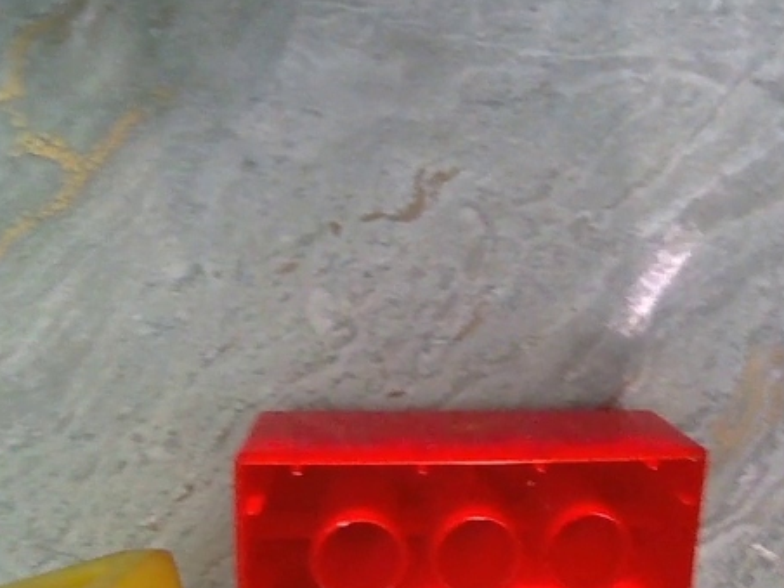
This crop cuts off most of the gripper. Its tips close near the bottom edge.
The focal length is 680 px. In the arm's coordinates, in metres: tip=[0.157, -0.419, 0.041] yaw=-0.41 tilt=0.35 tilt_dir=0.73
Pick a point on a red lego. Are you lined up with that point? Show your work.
Red lego: pixel (510, 535)
Spot straight below the gripper: (477, 572)
Offset right in the image ≈ 0.004 m
Offset up in the image ≈ 0.005 m
Image right, in the arm's axes = (cos(yaw), sin(yaw)) = (cos(-0.41), sin(-0.41)) = (0.917, -0.399)
Image up, in the arm's axes = (-sin(yaw), cos(yaw)) = (0.399, 0.917)
Move = offset right · image right + offset up · image up = 0.004 · (0.917, -0.399) + 0.005 · (0.399, 0.917) = (0.006, 0.003) m
Target = tip + move = (0.157, -0.419) + (0.006, 0.003) = (0.163, -0.416) m
Length of the move = √(0.006² + 0.003²) = 0.007 m
Lined up (within 0.02 m)? 0.007 < 0.02, so yes
